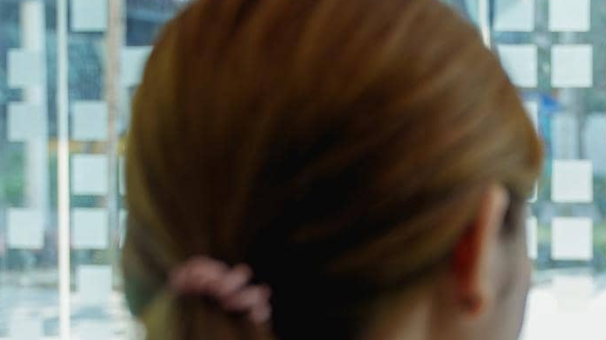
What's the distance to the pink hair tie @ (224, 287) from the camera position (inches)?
39.3
